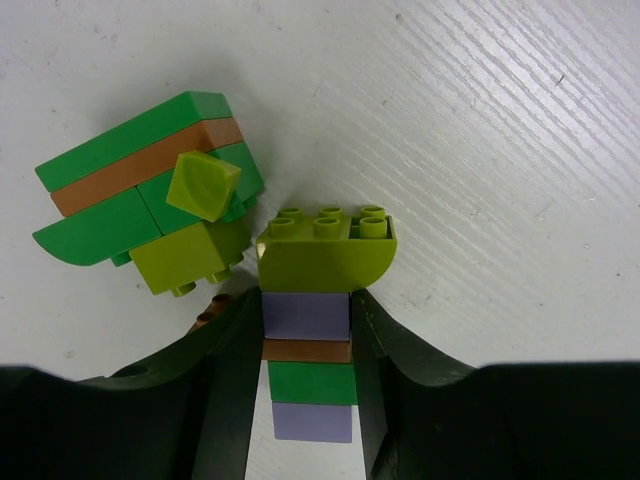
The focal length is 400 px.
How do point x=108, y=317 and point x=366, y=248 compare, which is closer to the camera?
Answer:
Point x=366, y=248 is closer.
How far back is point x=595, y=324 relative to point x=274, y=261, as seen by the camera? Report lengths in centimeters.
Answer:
My estimate is 2.8cm.
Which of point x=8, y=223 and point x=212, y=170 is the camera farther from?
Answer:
Point x=8, y=223 is deeper.
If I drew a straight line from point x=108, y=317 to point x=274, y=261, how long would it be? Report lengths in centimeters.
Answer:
It's about 10.7cm.
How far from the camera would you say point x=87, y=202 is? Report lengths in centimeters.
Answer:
13.7cm, roughly.
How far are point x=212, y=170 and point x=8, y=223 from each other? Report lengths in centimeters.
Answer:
Best guess: 12.4cm.
